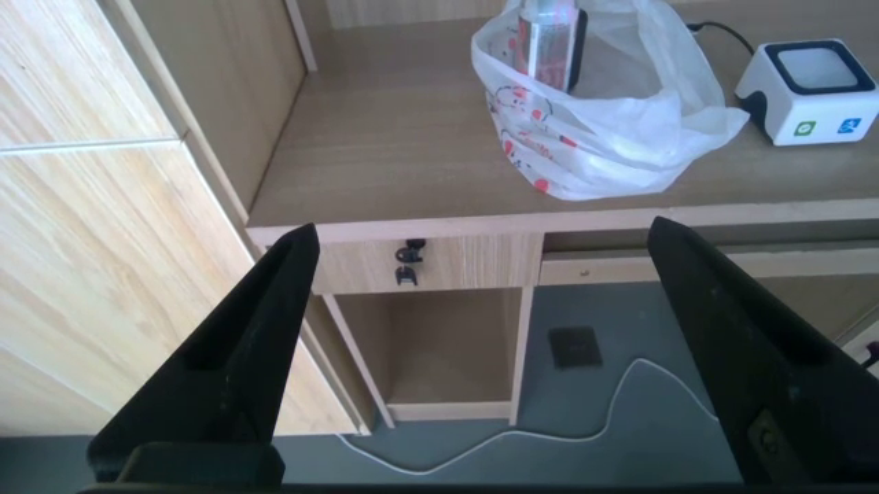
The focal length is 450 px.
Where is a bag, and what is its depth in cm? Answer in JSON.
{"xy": [603, 117], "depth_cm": 37.5}
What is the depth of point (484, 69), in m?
0.464
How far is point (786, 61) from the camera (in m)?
0.478
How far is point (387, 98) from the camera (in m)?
0.578
